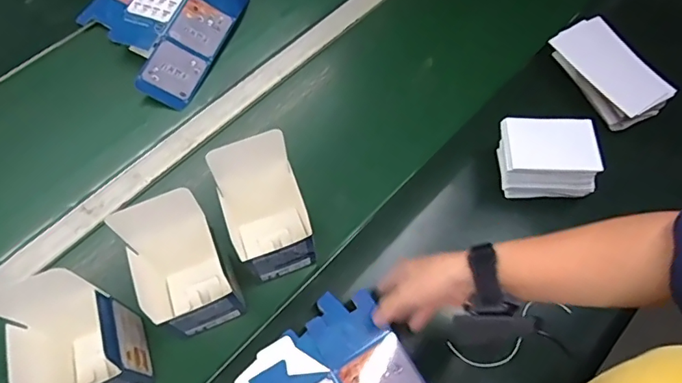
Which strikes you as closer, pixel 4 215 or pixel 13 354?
pixel 13 354

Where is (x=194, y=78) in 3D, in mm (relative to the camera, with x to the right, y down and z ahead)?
(-214, -166, 707)

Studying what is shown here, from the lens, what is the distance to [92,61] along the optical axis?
68.1 cm

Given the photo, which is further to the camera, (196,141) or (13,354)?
(196,141)

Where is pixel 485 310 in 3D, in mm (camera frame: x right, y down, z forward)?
(125, 103, 419)

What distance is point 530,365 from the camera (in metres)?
0.540

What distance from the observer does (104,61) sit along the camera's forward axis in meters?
0.685

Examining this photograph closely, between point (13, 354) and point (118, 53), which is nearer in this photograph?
point (13, 354)

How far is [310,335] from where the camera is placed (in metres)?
0.530

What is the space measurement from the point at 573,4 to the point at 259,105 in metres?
0.606

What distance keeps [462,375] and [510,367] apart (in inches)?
2.16

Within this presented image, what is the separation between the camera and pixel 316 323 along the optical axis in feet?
1.760

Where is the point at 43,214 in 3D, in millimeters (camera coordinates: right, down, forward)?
(-418, 32, 680)

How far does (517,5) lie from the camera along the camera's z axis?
2.999 ft

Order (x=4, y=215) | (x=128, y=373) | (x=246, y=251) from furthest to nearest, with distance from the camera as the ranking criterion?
1. (x=4, y=215)
2. (x=246, y=251)
3. (x=128, y=373)

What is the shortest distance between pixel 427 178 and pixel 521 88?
218mm

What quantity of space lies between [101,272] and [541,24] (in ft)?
2.840

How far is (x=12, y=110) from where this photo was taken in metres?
0.637

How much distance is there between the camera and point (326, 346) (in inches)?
20.45

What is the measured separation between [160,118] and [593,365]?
633 millimetres

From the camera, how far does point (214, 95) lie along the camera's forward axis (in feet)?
2.363

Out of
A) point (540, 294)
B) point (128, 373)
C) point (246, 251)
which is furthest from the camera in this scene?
point (246, 251)

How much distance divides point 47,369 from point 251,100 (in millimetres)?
413
